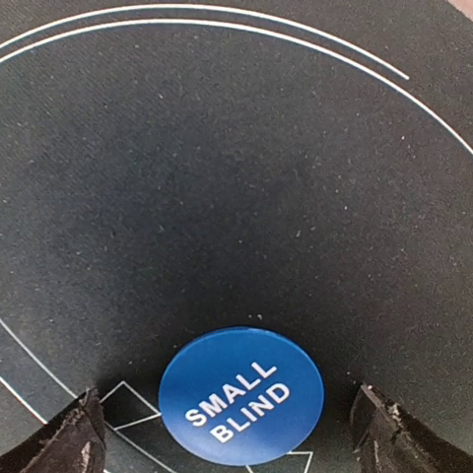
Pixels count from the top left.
| Euclidean distance to the blue button disc from fingertips | 0.010 m. |
